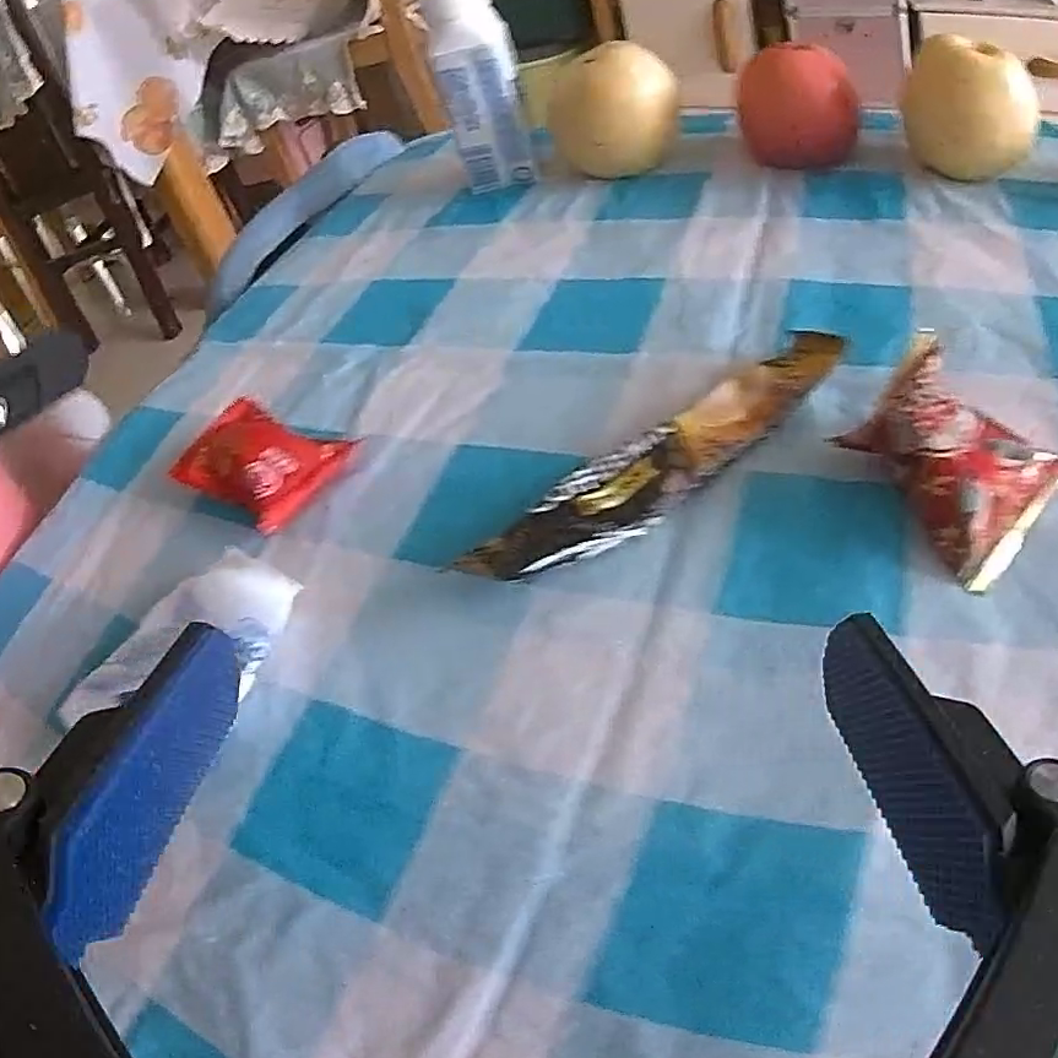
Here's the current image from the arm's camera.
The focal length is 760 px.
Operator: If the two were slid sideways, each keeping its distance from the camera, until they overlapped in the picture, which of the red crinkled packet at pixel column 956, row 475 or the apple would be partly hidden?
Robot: the apple
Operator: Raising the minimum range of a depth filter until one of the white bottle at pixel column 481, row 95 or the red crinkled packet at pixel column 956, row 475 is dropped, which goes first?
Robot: the red crinkled packet
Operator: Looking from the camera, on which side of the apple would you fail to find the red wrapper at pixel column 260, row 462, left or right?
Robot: right
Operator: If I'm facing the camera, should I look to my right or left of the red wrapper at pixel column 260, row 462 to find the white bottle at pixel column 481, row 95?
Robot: left
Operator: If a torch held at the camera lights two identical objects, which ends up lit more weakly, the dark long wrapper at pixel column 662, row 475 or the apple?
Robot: the apple
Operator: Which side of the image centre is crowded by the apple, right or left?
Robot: right
